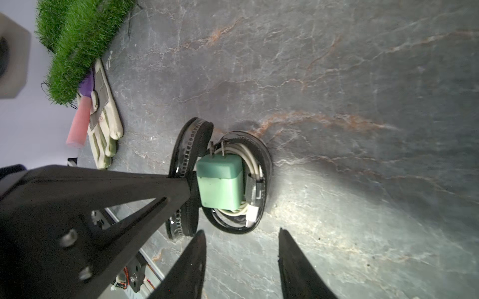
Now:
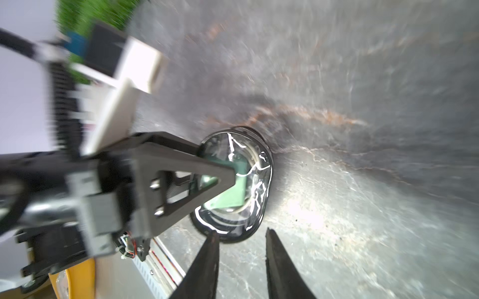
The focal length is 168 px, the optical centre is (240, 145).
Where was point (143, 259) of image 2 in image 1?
[137, 290]
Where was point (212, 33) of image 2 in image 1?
[213, 39]
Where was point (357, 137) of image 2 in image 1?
[386, 143]
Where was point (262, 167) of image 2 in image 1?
moved
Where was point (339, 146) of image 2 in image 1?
[365, 153]
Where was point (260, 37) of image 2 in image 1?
[268, 40]
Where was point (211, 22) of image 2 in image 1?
[211, 26]
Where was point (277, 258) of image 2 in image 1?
on the gripper
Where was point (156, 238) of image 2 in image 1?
[152, 265]
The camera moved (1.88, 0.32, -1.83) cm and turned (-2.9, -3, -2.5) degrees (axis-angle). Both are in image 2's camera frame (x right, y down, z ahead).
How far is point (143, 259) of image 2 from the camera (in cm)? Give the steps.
In image 1: (137, 290)
Lens distortion: small, but non-square pixels can throw off triangulation
Depth ≈ 35.6 cm
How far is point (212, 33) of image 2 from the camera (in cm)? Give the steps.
In image 1: (213, 39)
Lens distortion: small, but non-square pixels can throw off triangulation
Depth ≈ 20.8 cm
